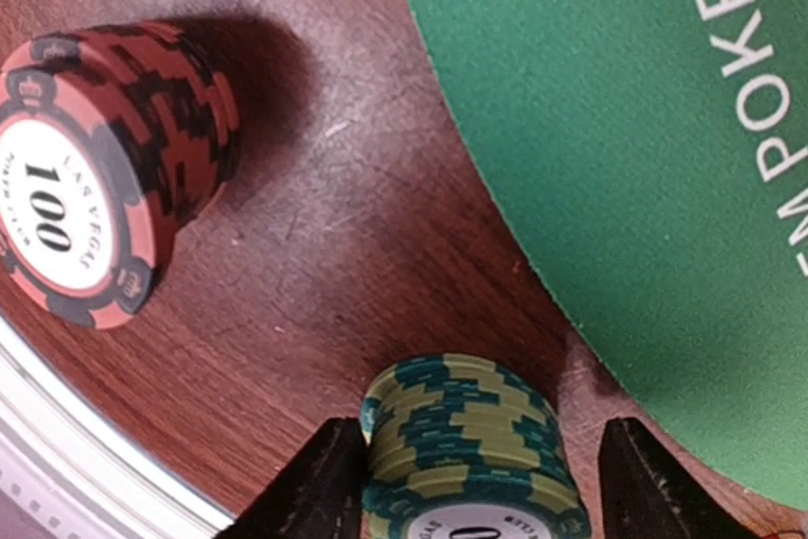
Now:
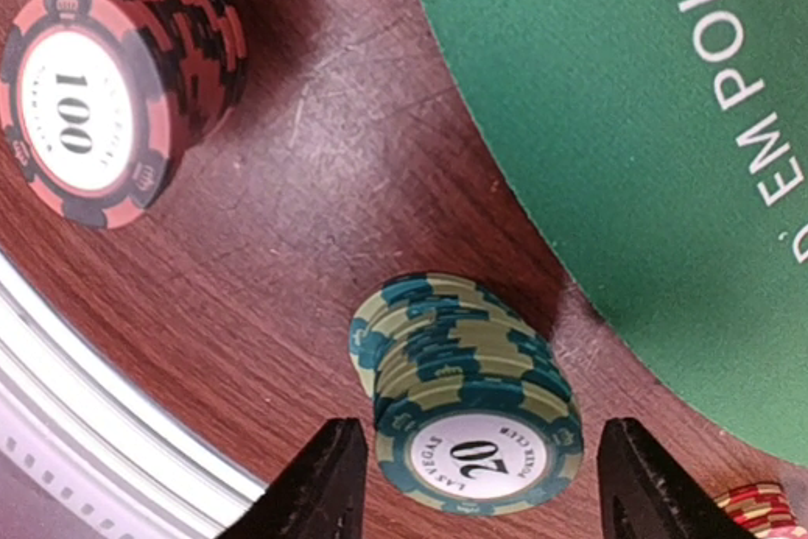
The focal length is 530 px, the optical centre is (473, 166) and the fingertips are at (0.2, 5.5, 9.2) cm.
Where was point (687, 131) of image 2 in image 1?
[726, 205]
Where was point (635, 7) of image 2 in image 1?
[675, 72]
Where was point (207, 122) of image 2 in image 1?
[199, 203]
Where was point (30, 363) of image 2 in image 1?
[31, 417]
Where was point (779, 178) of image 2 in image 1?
out of view
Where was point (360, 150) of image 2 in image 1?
[369, 229]
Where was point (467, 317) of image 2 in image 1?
[476, 399]
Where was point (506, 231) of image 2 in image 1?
[528, 312]
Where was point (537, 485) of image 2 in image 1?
out of view
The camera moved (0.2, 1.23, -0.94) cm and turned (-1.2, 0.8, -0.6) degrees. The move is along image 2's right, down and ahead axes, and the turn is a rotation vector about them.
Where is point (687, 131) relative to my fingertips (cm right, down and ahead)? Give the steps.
Match in image 1: (726, 205)
Lens distortion: large, but it has little effect on this depth
Corrected for the turn = (726, 205) rotated by (1.2, -0.8, 0.6) degrees = (716, 196)
Parallax in y = 196 - 131 = 65 px
Pixels from centre = 196 - 166 = 30 px
Depth = (focal length · move down - pixels from centre · move ahead) / parallax = (530 · 1.23 - 30 · (-0.94)) / 65 = (651.9 - (-28.2)) / 65 = 680.1 / 65 = 10.5 cm
Right of the camera ≈ 4.5 cm
Down from the camera ≈ -0.7 cm
From the fingertips = (right, down, depth) - fingertips = (4.5, -0.7, 10.5) - (0.2, 5.5, 9.2) = (4.3, -6.2, 1.3) cm
Would closing now pinch that exact spot? no
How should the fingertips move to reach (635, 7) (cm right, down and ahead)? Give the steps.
Match in image 1: (675, 72)
Lens distortion: too large to triangulate
Depth ≈ 8.8 cm
Right of the camera ≈ 2.9 cm
Down from the camera ≈ -2.8 cm
From the fingertips = (right, down, depth) - fingertips = (2.9, -2.8, 8.8) - (0.2, 5.5, 9.2) = (2.7, -8.3, -0.4) cm
Would closing now pinch that exact spot? no
